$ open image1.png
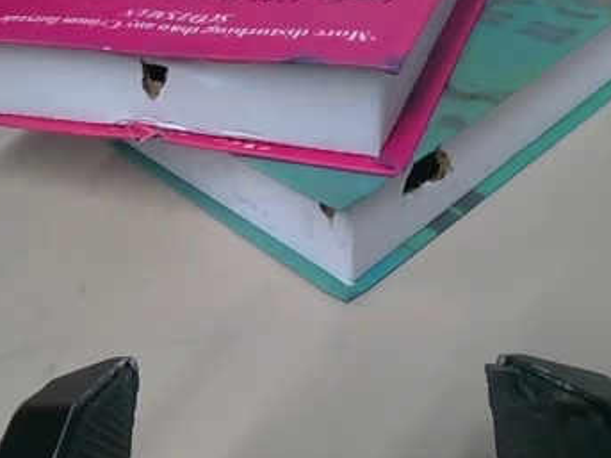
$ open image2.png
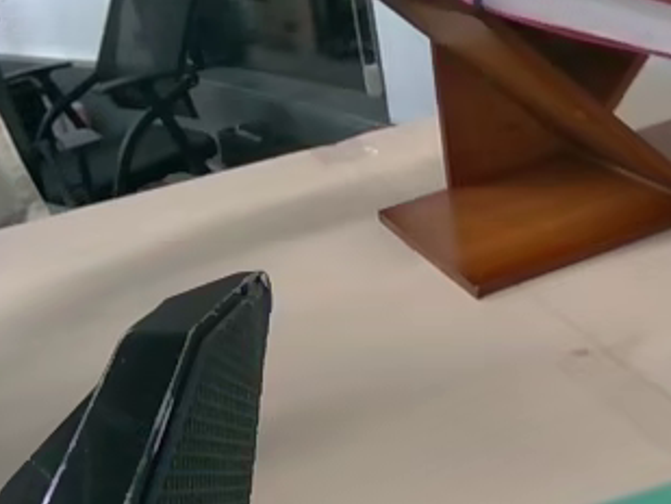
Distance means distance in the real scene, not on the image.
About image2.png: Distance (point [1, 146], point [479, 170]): 113.9 cm
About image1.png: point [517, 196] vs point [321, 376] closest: Point [321, 376]
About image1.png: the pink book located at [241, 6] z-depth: 18.2 cm
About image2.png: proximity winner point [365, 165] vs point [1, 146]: Point [365, 165]
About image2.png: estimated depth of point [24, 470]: 7.0 cm
